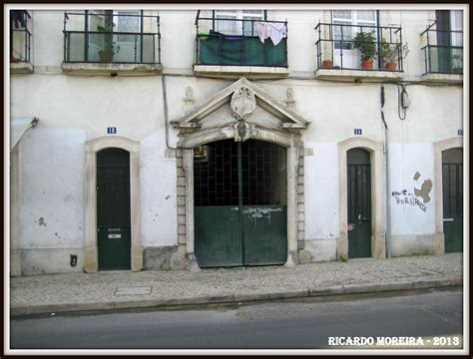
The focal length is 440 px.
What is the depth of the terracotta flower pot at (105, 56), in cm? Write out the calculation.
Endpoints: (98, 53), (113, 53)
Physical size ~ 35.3 cm
Apparent size = 113 - 98 = 15 px
Distance = focal length * physical size / apparent size = 440 * 35.3 / 15 = 1035.5 cm
